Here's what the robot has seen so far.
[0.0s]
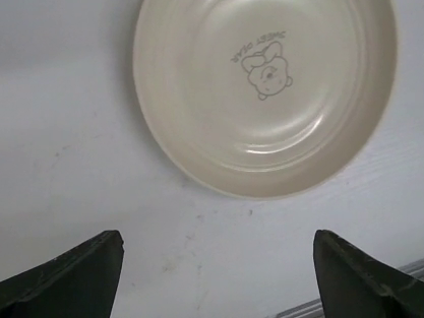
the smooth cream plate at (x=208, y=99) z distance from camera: 30.0 centimetres
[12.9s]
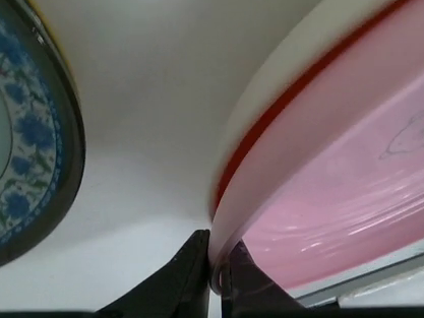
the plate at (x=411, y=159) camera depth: 17.7 centimetres
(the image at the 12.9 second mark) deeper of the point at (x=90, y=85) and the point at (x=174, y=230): the point at (x=174, y=230)
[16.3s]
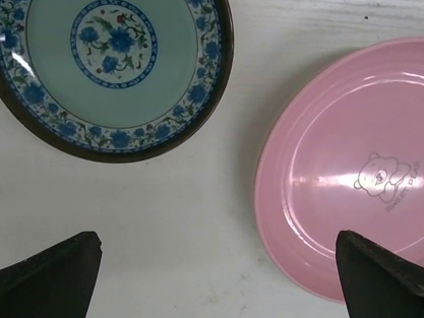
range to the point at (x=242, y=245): 31.2 centimetres
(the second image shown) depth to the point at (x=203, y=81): 14.0 centimetres
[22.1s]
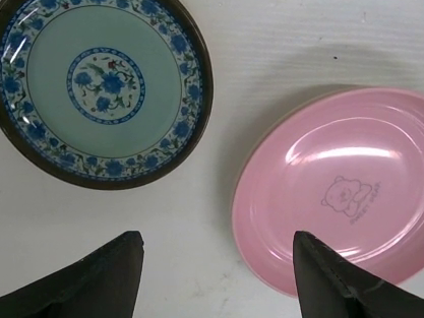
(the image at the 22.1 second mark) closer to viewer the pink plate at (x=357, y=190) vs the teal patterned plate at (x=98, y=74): the teal patterned plate
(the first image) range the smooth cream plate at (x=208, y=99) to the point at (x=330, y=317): 20.7 centimetres
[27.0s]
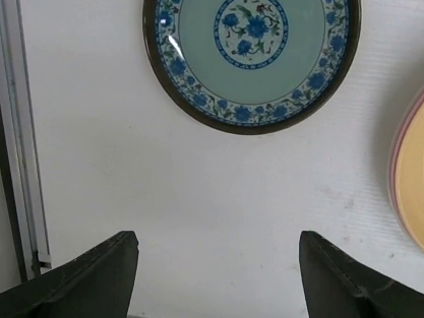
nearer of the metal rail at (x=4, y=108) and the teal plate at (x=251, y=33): the teal plate
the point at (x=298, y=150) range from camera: 32.4 centimetres
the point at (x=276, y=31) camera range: 29.1 centimetres
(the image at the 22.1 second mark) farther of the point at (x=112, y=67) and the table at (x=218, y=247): the table at (x=218, y=247)
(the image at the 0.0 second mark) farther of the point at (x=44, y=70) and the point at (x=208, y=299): the point at (x=208, y=299)
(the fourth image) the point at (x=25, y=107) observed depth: 28.6 centimetres
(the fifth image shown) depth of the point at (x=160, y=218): 36.7 centimetres
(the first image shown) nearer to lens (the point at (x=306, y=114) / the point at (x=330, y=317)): the point at (x=330, y=317)
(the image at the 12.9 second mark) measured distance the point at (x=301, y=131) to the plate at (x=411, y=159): 10.2 centimetres
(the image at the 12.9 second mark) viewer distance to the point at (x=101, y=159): 15.5 centimetres
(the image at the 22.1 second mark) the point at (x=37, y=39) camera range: 27.2 centimetres
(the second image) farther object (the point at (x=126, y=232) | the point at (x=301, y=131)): the point at (x=126, y=232)
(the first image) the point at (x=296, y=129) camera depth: 32.1 centimetres
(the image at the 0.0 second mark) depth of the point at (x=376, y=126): 31.2 centimetres
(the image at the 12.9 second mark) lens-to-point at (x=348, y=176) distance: 17.3 centimetres
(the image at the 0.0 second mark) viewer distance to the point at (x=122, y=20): 28.0 centimetres
